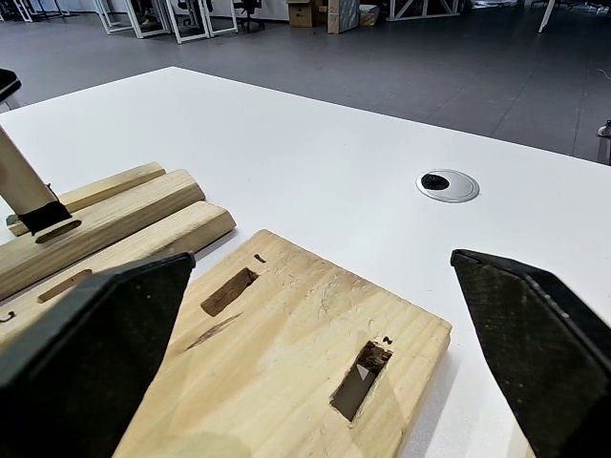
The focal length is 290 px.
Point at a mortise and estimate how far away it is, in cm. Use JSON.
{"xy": [230, 291], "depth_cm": 17.7}
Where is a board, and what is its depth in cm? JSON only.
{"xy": [277, 324], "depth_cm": 15.1}
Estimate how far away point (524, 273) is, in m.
0.067
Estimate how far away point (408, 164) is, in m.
0.318
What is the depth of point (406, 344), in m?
0.140
